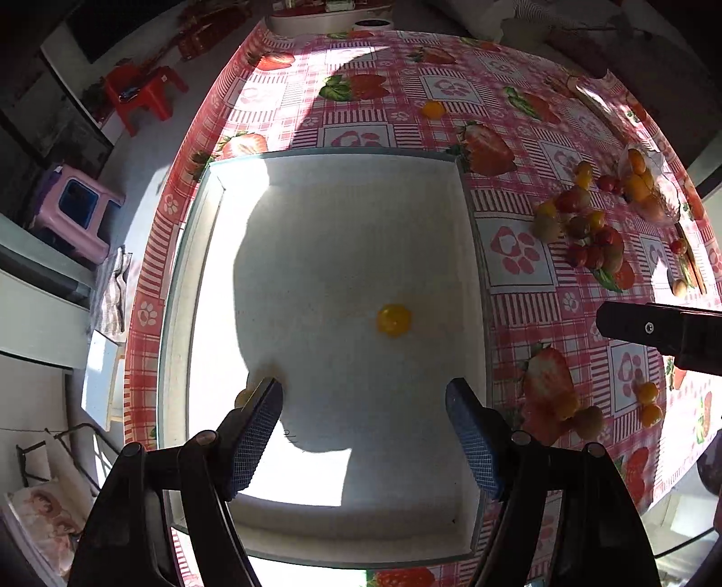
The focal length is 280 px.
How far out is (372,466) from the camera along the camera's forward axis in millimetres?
161

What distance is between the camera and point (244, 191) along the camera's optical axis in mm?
217

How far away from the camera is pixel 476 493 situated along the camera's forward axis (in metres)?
0.138

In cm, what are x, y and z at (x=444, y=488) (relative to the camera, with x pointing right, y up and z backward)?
(5.5, -12.3, -15.6)

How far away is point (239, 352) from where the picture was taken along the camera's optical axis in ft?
0.591

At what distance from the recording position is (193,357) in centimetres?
17.9

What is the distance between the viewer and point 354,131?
0.241 metres

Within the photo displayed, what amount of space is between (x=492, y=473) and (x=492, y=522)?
158 mm

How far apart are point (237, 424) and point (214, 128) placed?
0.296m

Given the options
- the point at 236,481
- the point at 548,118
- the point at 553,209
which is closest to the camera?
the point at 236,481

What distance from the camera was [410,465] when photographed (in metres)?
0.161

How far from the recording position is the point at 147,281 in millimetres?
161

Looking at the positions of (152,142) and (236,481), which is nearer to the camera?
(236,481)

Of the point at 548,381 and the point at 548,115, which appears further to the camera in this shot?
the point at 548,115

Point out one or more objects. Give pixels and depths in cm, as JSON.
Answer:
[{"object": "yellow tomato", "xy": [394, 319], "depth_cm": 17.0}, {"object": "white square tray", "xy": [469, 235], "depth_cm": 18.2}]

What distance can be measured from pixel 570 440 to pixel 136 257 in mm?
1334

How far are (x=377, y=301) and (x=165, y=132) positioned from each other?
1.782 meters

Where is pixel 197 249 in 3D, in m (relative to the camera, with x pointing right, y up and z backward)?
(-0.129, 0.045, -0.185)
